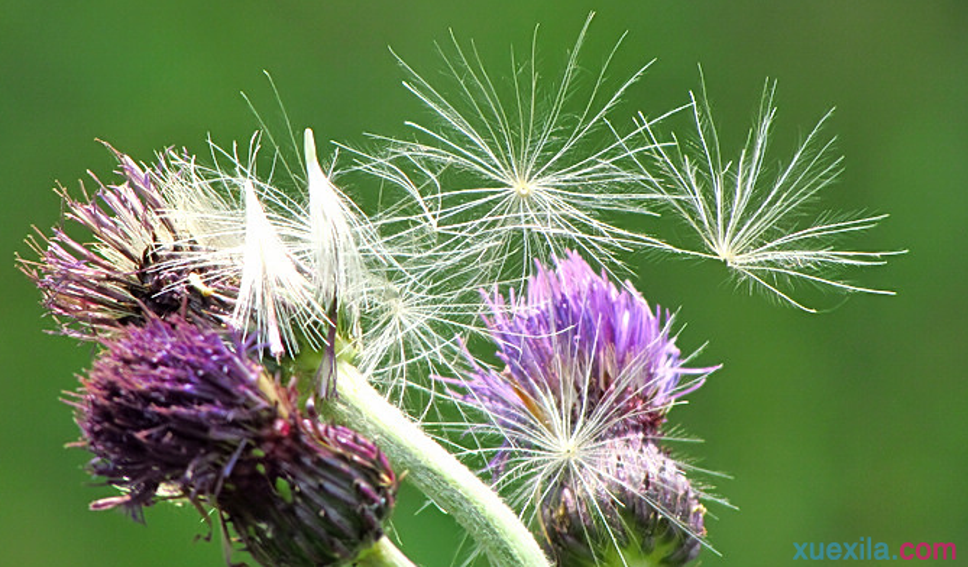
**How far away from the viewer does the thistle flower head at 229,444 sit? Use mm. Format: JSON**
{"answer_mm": 147}

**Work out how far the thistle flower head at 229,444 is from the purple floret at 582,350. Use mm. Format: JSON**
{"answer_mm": 37}

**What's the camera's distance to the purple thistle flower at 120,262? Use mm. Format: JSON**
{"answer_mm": 157}

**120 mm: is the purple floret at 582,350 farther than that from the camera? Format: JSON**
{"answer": true}

